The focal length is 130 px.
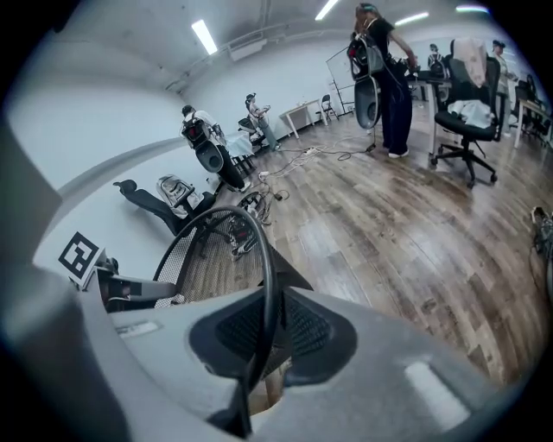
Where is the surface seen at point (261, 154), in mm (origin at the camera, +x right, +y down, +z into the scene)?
(-515, -2125, 3735)

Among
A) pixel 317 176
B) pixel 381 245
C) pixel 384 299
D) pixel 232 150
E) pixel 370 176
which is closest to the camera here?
pixel 384 299

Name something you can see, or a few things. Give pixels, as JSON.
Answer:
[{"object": "person", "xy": [387, 72]}]

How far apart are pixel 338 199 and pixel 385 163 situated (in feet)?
2.374

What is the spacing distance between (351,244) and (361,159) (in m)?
1.160

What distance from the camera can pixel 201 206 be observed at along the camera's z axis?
3.872ft

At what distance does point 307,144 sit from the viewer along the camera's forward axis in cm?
247.0

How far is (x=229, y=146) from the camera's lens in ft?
6.857

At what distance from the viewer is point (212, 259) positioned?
128.2 centimetres

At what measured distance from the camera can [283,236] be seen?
3.445 ft

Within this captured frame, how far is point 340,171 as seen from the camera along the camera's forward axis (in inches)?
51.08

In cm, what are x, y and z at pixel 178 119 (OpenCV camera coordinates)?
(-238.8, -250.3, 217.2)

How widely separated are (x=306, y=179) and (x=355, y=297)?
1.303 metres

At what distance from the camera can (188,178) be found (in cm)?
210.7

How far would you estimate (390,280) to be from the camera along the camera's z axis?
50.0cm

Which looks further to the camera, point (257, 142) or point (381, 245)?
point (257, 142)

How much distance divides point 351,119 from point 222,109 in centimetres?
377.1

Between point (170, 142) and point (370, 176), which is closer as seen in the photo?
point (370, 176)
